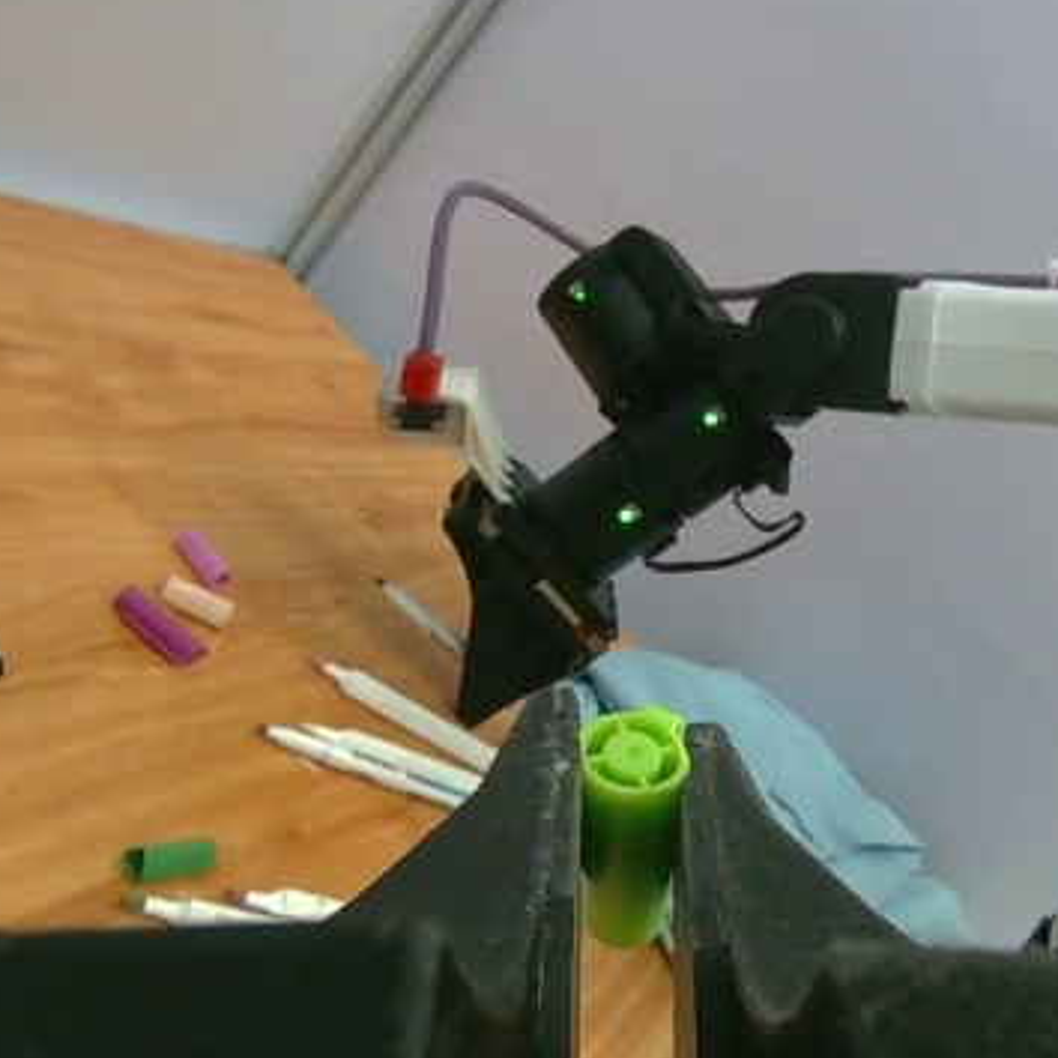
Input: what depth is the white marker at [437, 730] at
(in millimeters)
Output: approximately 571 mm
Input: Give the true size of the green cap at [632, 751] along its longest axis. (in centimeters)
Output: approximately 2.6 cm
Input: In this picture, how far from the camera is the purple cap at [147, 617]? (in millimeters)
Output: approximately 485 mm
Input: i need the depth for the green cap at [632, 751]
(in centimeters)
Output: approximately 12.4 cm
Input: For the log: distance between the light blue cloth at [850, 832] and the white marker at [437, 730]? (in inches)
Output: approximately 12.1 in
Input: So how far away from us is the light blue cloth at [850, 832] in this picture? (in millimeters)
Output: approximately 750 mm
